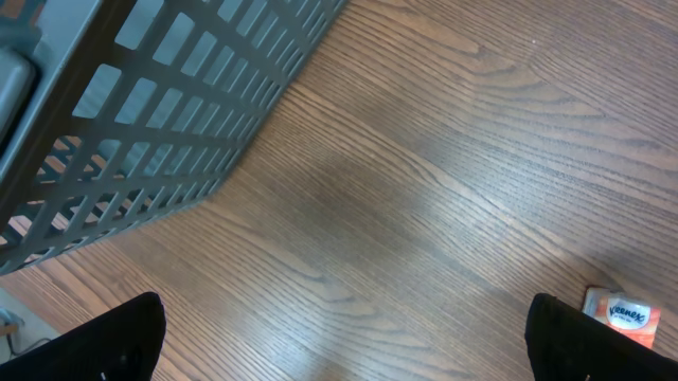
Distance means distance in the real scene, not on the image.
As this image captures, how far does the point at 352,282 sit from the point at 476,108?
0.218m

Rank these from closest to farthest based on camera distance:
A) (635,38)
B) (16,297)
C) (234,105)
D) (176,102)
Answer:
(176,102) → (234,105) → (635,38) → (16,297)

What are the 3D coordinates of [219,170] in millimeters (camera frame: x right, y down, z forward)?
(-120, -21, 343)

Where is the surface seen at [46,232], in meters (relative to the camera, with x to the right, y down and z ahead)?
(-0.152, 0.021, 0.175)

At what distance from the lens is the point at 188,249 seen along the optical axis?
398mm

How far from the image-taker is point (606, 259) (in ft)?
1.064

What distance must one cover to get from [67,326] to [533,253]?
1.819 feet

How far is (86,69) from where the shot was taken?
0.133 m

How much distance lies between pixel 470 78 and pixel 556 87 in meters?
0.080

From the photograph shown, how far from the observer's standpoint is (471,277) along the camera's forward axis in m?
0.346

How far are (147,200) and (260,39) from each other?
0.481 ft

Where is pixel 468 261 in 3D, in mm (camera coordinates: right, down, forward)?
(130, 71, 346)

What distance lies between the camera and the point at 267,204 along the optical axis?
380mm

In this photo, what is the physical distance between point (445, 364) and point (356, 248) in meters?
0.151

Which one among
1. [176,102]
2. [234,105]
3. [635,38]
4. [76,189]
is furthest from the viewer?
[635,38]

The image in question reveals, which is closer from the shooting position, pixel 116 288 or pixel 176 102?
pixel 176 102

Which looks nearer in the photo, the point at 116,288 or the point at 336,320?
the point at 336,320

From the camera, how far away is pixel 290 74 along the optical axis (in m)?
0.344

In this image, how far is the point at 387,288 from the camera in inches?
14.21

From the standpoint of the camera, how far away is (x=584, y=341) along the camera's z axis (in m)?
0.073

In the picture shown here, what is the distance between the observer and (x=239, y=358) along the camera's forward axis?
1.289ft

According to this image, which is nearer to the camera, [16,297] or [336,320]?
[336,320]

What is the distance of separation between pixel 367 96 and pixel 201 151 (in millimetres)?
174
